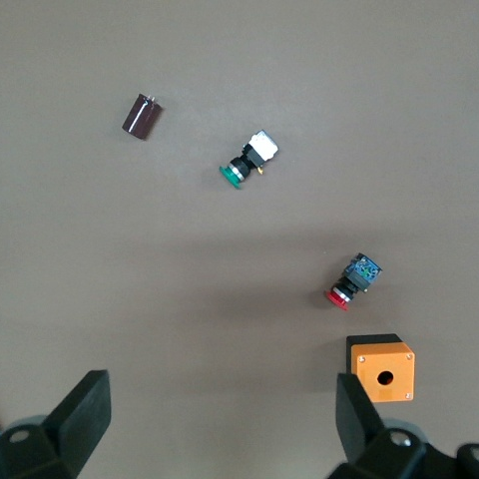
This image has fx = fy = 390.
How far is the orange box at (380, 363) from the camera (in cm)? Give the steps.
Physical span ≈ 9.1 cm
Endpoints: (380, 334), (382, 401)
Apparent span = √((382 − 380)² + (401 − 334)²) = 67 px
Distance from the camera = focal length × physical span ÷ apparent span = 390 × 9.1 ÷ 67 = 53.0 cm
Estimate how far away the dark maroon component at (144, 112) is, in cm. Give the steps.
Physical span ≈ 5.2 cm
Endpoints: (133, 134), (152, 98)
Apparent span = √((152 − 133)² + (134 − 98)²) = 41 px
Distance from the camera = focal length × physical span ÷ apparent span = 390 × 5.2 ÷ 41 = 49.5 cm
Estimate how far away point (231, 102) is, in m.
0.515
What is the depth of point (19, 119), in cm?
52.1
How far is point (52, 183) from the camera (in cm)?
53.6
